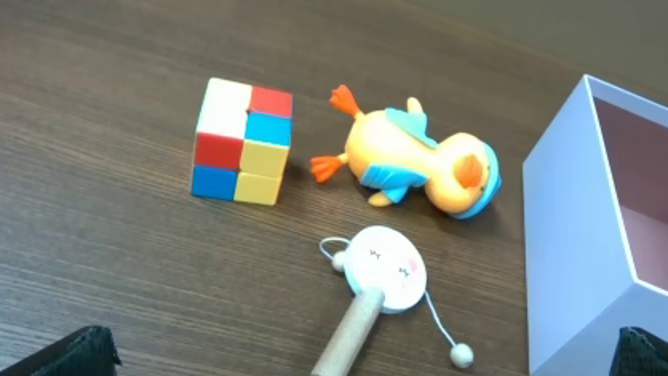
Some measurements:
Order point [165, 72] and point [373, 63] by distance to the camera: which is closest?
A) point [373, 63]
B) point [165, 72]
B) point [165, 72]
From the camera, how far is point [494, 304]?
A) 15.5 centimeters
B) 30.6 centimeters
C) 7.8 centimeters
B) 30.6 centimeters
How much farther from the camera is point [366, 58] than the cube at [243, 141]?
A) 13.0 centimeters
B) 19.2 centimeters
B) 19.2 centimeters
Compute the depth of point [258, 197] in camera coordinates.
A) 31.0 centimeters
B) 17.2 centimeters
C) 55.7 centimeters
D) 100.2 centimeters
A) 31.0 centimeters
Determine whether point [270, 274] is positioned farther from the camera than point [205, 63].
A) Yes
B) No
B) No
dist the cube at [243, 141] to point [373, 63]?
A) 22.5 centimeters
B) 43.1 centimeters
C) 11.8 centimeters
A) 22.5 centimeters
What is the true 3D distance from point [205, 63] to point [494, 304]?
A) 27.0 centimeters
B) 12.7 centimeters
A) 27.0 centimeters
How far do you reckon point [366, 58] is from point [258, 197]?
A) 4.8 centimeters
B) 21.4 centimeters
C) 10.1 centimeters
B) 21.4 centimeters
